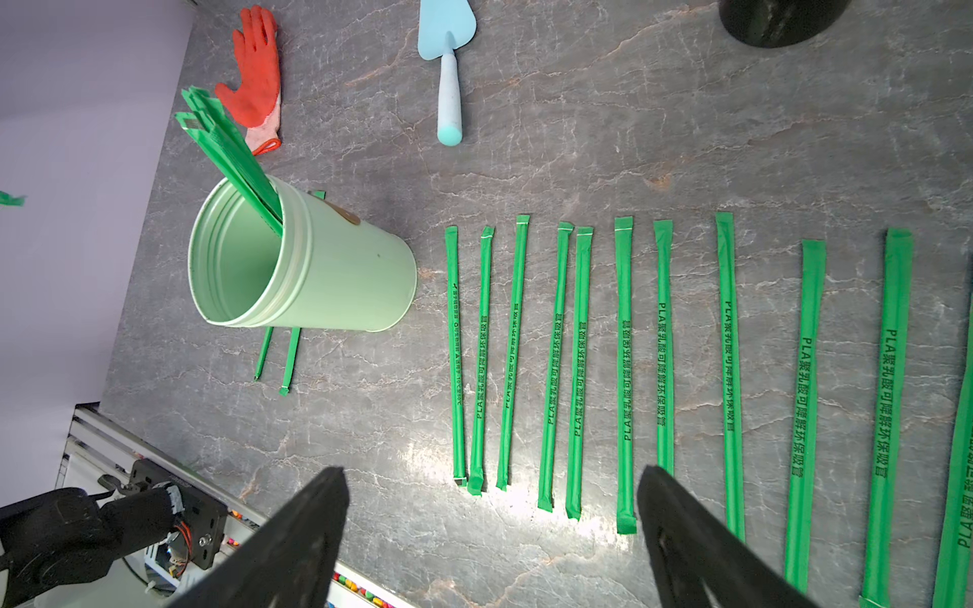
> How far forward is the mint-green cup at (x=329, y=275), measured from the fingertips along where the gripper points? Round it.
About 18 cm, forward only.
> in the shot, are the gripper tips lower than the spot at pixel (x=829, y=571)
No.
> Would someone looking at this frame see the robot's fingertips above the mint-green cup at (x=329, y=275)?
No.
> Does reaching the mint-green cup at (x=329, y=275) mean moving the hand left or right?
Left.
